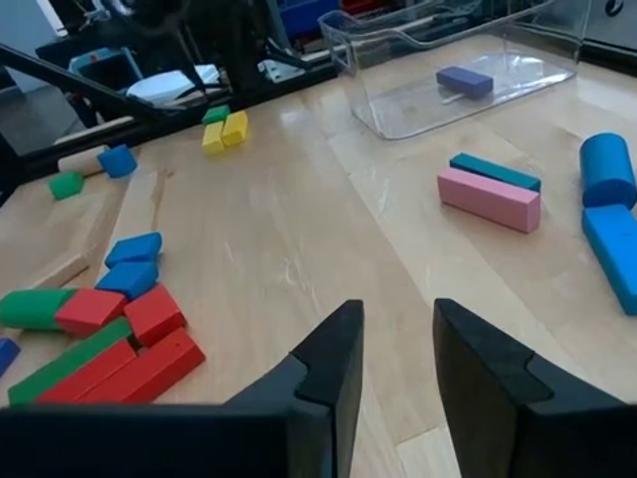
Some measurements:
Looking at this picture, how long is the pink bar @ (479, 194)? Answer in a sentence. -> That's around 7.5 cm.
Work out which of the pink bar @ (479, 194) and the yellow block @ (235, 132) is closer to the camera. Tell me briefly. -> The pink bar, by the look of it.
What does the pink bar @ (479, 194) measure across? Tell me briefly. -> Somewhere near 2.5 cm.
